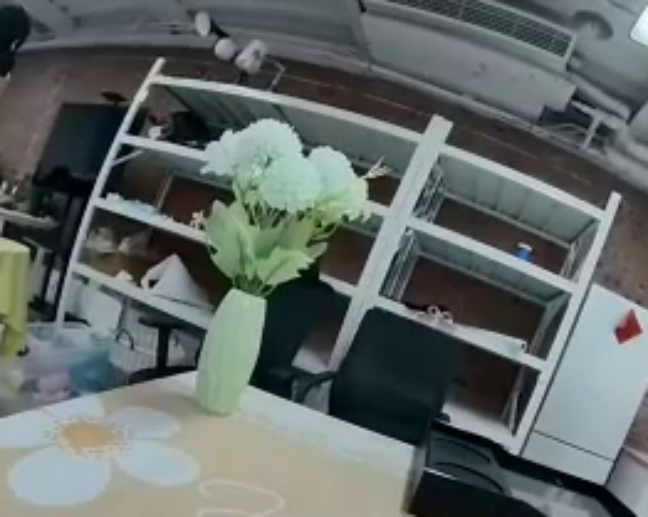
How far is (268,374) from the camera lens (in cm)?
135.4

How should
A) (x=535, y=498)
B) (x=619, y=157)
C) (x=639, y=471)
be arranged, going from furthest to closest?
(x=619, y=157) > (x=639, y=471) > (x=535, y=498)

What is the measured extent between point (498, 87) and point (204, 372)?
8.215 feet

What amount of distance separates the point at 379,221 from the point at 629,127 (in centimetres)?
168.8

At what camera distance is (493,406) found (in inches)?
80.41

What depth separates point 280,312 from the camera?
1.727 m

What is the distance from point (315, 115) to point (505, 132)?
1.253 meters

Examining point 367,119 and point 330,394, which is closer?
point 330,394

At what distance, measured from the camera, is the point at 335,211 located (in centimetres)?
39.1

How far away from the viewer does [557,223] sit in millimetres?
1938

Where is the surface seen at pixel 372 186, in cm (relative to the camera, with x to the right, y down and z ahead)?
(30.4, -48.3, 264.5)

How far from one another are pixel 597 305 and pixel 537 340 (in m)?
0.561

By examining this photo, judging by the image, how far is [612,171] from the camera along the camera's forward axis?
216.7cm

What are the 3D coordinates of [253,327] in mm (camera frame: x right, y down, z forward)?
(-73, 67, 401)

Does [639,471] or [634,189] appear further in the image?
[634,189]

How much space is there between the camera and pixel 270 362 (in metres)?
1.627

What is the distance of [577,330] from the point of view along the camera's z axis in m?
1.514

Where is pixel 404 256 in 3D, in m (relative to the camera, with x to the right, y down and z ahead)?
(0.497, -0.027, 2.432)

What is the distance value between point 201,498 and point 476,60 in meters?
2.526

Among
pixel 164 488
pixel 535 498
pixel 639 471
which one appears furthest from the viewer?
pixel 639 471

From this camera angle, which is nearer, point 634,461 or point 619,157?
point 634,461

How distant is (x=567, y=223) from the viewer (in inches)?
73.30

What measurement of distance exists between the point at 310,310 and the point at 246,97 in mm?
1427
